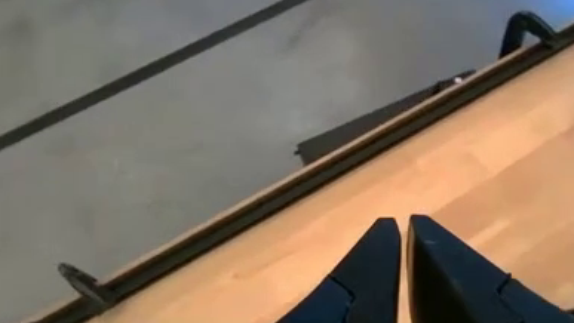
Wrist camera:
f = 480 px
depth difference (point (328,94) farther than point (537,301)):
170.4 cm
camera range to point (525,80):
61.3 cm
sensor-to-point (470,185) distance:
54.9 cm
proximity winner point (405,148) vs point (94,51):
Point (405,148)
